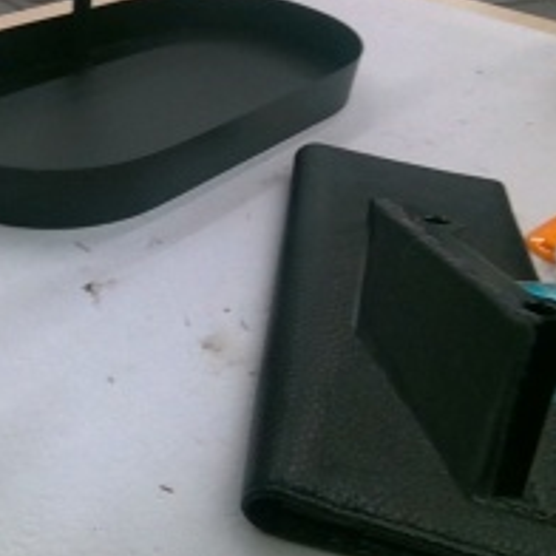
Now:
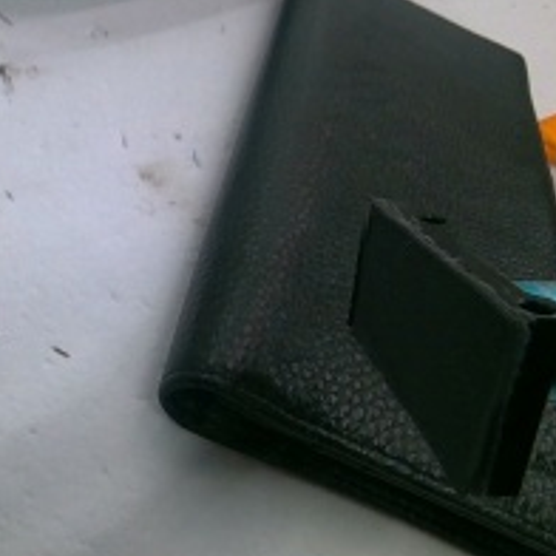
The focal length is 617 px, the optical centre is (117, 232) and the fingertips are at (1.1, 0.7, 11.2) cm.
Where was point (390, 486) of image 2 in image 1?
[429, 555]
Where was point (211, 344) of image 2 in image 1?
[272, 461]
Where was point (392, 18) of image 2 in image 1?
[379, 176]
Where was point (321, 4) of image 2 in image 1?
[321, 181]
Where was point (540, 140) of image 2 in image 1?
[527, 252]
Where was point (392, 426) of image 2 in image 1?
[422, 509]
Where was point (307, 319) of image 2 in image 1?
[342, 432]
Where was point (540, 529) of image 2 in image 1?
out of view
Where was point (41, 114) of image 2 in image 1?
[122, 314]
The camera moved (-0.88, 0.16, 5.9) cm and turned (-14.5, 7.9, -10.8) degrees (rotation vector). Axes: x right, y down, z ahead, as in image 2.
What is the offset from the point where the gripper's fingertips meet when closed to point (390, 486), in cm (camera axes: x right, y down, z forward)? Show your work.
In image 1: (429, 555)
Lens distortion: small
Without the rotation = (429, 555) rotated by (14.5, -7.9, 10.8) degrees = (263, 403)
Disparity in x = 263 - 390 = -127 px
Pixels from centre = 263 - 117 = 146 px
Depth = (focal length * move right - pixels from centre * move ahead) / disparity = (617 * (-0.88) - 146 * 5.9) / (-127) = (-542.96 - 861.4) / (-127) = -1404.36 / (-127) = 11.1 cm
Right of the camera = (x - centre x) * depth / focal length = (390 - 117) * 11.1 / 617 = 4.9 cm
Down from the camera = (y - centre y) * depth / focal length = (486 - 232) * 11.1 / 617 = 4.6 cm
From the fingertips = (right, down, depth) - fingertips = (4.9, 4.6, 11.1) - (1.1, 0.7, 11.2) = (3.8, 3.9, -0.1) cm
Would the fingertips close on that exact spot? no
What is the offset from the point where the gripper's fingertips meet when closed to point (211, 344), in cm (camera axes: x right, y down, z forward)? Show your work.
In image 1: (272, 461)
Lens distortion: small
Without the rotation = (272, 461) rotated by (14.5, -7.9, 10.8) degrees = (150, 308)
Disparity in x = 150 - 211 = -61 px
Pixels from centre = 150 - 117 = 33 px
Depth = (focal length * move right - pixels from centre * move ahead) / disparity = (617 * (-0.88) - 33 * 5.9) / (-61) = (-542.96 - 194.7) / (-61) = -737.66 / (-61) = 12.1 cm
Right of the camera = (x - centre x) * depth / focal length = (211 - 117) * 12.1 / 617 = 1.8 cm
Down from the camera = (y - centre y) * depth / focal length = (344 - 232) * 12.1 / 617 = 2.2 cm
From the fingertips = (right, down, depth) - fingertips = (1.8, 2.2, 12.1) - (1.1, 0.7, 11.2) = (0.7, 1.5, 0.9) cm
Would the fingertips close on that exact spot? maybe
